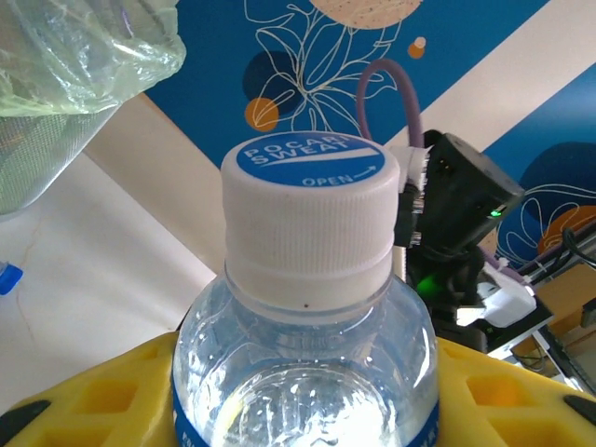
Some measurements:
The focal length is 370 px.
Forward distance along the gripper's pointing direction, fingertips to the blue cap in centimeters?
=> Counting only the direction the gripper points, the blue cap is ahead of the jaw tips by 23.9 centimeters.
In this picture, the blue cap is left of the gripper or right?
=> From the hand's current position, the blue cap is to the left.
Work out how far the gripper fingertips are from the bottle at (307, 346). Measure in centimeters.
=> Distance from the claw tips to the bottle at (307, 346) is estimated at 1.8 centimeters.
